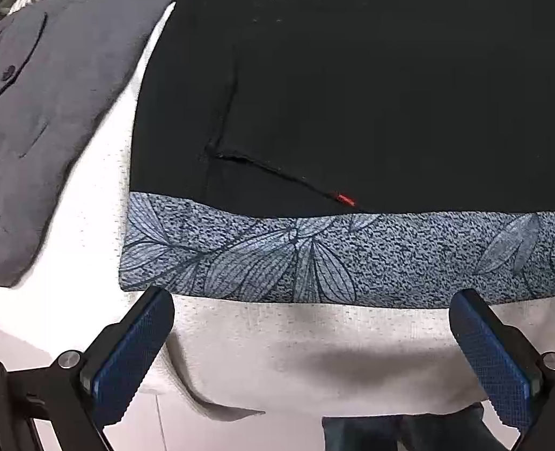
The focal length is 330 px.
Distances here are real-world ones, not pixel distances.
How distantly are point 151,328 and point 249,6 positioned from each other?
0.796ft

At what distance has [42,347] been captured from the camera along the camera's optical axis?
24.6cm

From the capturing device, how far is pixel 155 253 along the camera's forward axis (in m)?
0.191

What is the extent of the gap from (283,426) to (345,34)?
2.801 ft

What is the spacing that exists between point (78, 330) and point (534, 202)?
0.349m

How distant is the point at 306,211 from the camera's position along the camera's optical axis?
19.2 centimetres

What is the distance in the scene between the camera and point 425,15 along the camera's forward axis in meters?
0.205

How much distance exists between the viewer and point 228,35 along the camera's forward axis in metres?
0.219

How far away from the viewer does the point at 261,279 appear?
7.13 inches

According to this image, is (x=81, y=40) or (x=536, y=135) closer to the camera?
(x=536, y=135)

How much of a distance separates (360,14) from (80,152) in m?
0.250

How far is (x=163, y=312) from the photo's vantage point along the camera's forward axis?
0.104m

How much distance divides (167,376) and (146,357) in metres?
0.135

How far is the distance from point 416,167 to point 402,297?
7.8 cm

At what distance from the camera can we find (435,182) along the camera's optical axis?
18.0 cm

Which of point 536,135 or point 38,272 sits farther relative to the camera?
point 38,272

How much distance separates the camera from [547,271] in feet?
0.537

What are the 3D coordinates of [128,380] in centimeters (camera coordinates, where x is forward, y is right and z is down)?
(7.8, -4.1, 4.3)

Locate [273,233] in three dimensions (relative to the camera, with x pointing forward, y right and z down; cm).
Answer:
(19.1, -0.2, 0.5)

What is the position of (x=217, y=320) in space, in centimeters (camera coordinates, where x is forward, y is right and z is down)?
(19.8, -3.8, 6.0)
